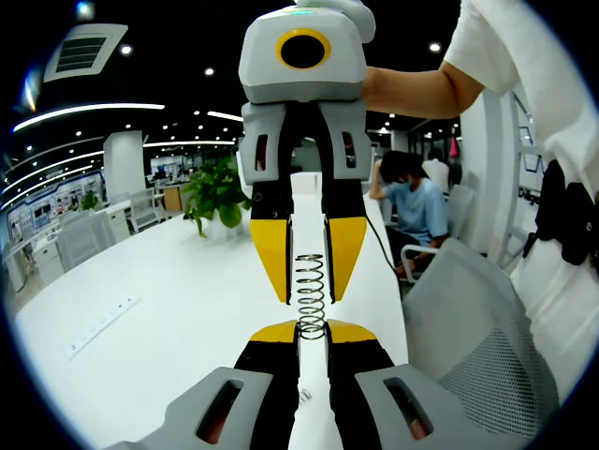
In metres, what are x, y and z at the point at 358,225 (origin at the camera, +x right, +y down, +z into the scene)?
(0.028, -0.002, 0.104)

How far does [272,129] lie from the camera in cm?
11.2

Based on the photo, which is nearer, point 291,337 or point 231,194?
point 291,337

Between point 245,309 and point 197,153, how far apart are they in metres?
6.525

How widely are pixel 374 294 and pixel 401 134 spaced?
6.372 meters

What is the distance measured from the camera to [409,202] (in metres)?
1.100

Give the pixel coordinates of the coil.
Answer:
[311,277]

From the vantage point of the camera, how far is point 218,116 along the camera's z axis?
466.2cm

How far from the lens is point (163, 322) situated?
0.286 m

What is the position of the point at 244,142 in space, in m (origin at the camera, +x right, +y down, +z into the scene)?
(-0.039, -0.054, 0.112)

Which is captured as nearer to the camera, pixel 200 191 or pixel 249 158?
pixel 249 158

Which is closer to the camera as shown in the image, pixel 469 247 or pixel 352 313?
pixel 469 247

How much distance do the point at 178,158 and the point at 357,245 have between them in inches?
271.41

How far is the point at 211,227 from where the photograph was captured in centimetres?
67.4

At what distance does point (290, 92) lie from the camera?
0.104 meters

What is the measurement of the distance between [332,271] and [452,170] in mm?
2943

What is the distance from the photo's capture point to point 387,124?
16.926 ft

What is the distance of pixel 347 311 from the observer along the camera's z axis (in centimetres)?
34.6
